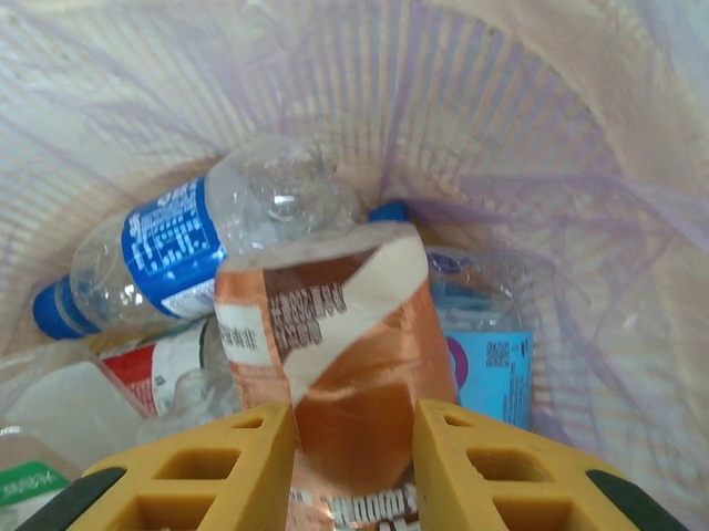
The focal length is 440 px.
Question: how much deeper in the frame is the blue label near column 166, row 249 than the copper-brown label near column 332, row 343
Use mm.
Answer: about 78 mm

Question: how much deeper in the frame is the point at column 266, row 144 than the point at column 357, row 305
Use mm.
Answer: about 82 mm

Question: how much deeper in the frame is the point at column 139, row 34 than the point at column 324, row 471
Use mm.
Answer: about 40 mm

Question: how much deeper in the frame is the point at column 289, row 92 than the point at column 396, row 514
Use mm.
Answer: about 65 mm

